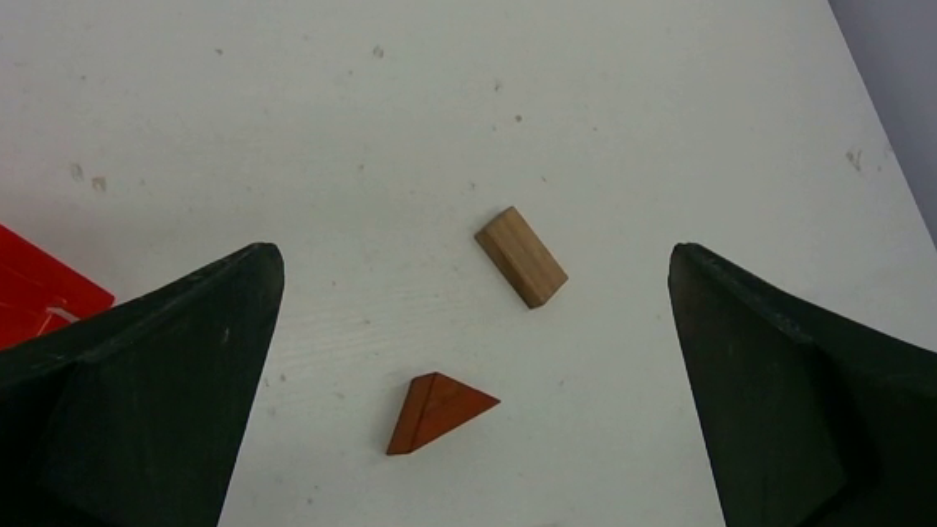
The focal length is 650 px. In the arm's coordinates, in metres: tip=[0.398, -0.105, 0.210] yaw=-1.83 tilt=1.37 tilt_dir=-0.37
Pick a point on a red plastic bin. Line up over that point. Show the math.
Red plastic bin: pixel (17, 294)
Spot straight below the gripper: (271, 418)
Error right in the image ~ -0.110 m
Error up in the image ~ 0.032 m
Image right, in the arm's axes = (cos(yaw), sin(yaw)) = (cos(-1.83), sin(-1.83)) = (-0.256, -0.967)
Image up, in the arm's axes = (-sin(yaw), cos(yaw)) = (0.967, -0.256)
Move = error right * image right + error up * image up = -0.110 * (-0.256, -0.967) + 0.032 * (0.967, -0.256) = (0.059, 0.098) m
Goal = tip + move = (0.398, -0.105) + (0.059, 0.098) = (0.457, -0.007) m
Length of the move = sqrt(0.059**2 + 0.098**2) = 0.114 m
Lined up to begin with (within 0.02 m)? 0.114 >= 0.02, so no
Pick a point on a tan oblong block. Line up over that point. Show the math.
Tan oblong block: pixel (521, 256)
Spot straight below the gripper: (271, 418)
Error right in the image ~ 0.133 m
Error up in the image ~ 0.106 m
Image right, in the arm's axes = (cos(yaw), sin(yaw)) = (cos(-1.83), sin(-1.83)) = (-0.256, -0.967)
Image up, in the arm's axes = (-sin(yaw), cos(yaw)) = (0.967, -0.256)
Move = error right * image right + error up * image up = 0.133 * (-0.256, -0.967) + 0.106 * (0.967, -0.256) = (0.068, -0.156) m
Goal = tip + move = (0.398, -0.105) + (0.068, -0.156) = (0.466, -0.261) m
Length of the move = sqrt(0.068**2 + (-0.156)**2) = 0.170 m
Lined up to begin with (within 0.02 m)? 0.170 >= 0.02, so no
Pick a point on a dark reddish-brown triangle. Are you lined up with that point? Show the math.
Dark reddish-brown triangle: pixel (442, 413)
Spot straight below the gripper: (271, 418)
Error right in the image ~ 0.079 m
Error up in the image ~ 0.005 m
Image right, in the arm's axes = (cos(yaw), sin(yaw)) = (cos(-1.83), sin(-1.83)) = (-0.256, -0.967)
Image up, in the arm's axes = (-sin(yaw), cos(yaw)) = (0.967, -0.256)
Move = error right * image right + error up * image up = 0.079 * (-0.256, -0.967) + 0.005 * (0.967, -0.256) = (-0.015, -0.078) m
Goal = tip + move = (0.398, -0.105) + (-0.015, -0.078) = (0.383, -0.183) m
Length of the move = sqrt((-0.015)**2 + (-0.078)**2) = 0.079 m
Lined up (within 0.02 m)? 0.079 >= 0.02, so no
